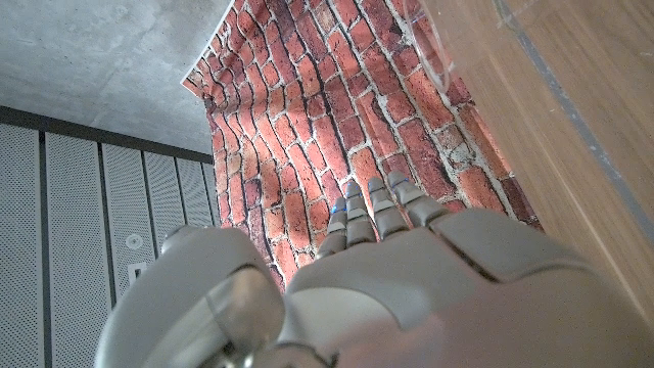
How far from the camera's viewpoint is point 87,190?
111.1cm

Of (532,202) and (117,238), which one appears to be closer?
(532,202)

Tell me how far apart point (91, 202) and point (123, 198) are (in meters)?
0.125

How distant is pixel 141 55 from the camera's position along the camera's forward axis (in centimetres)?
100.3

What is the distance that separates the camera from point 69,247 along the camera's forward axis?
989 millimetres

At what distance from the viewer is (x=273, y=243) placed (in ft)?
2.218

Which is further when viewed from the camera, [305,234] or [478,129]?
[305,234]

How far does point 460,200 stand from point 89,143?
1697mm

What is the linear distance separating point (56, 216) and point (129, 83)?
0.632m

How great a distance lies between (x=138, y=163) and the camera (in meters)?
1.351

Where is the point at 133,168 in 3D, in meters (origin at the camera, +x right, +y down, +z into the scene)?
(-1.093, -0.119, 1.319)

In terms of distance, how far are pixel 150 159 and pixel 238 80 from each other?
2.876ft

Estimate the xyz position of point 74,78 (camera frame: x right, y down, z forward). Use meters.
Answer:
(-1.079, -0.450, 0.991)

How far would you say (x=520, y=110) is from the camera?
360mm

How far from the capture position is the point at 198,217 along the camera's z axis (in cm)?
149.9

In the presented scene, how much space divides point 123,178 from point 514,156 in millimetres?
1681

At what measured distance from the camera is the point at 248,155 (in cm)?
86.9

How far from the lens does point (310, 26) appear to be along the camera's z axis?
0.793 metres

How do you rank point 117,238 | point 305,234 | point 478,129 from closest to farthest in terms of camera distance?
point 478,129 → point 305,234 → point 117,238

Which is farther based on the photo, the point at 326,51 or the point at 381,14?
the point at 326,51

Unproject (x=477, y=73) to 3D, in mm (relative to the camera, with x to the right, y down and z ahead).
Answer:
(308, -213, 448)

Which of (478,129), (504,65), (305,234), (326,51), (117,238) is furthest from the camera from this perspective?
(117,238)

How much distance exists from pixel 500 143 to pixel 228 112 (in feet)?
2.926
